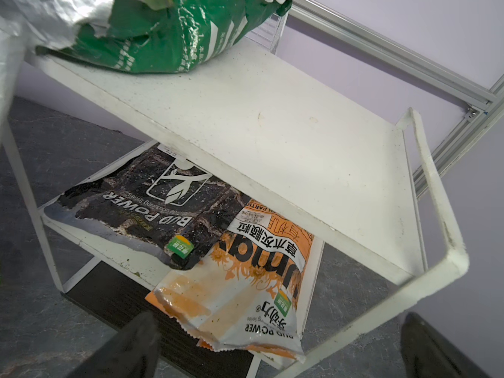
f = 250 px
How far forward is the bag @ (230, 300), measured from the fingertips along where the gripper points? ~0.098 metres
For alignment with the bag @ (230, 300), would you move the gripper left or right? Left
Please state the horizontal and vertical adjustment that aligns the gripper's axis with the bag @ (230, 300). 0.043 metres to the left, 0.101 metres down
